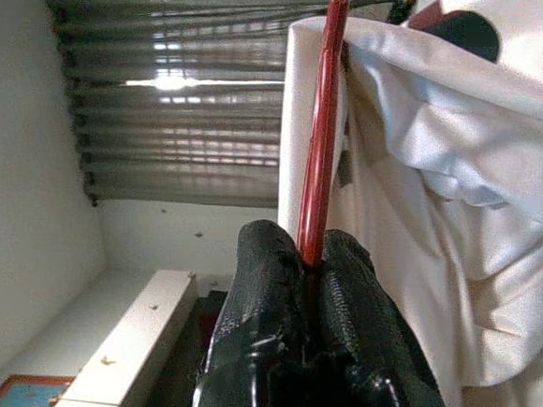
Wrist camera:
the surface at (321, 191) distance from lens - 8.5 cm.
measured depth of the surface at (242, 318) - 6.1 cm.
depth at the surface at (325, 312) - 6.7 cm.
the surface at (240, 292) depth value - 6.6 cm.
